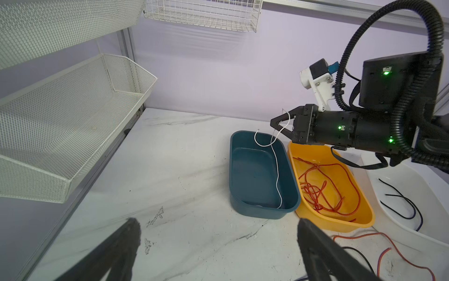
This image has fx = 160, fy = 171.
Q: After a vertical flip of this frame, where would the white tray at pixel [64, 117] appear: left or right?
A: Left
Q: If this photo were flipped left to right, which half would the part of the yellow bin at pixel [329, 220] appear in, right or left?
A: Left
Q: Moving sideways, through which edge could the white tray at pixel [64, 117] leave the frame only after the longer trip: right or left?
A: Right
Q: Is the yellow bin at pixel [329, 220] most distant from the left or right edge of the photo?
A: Left
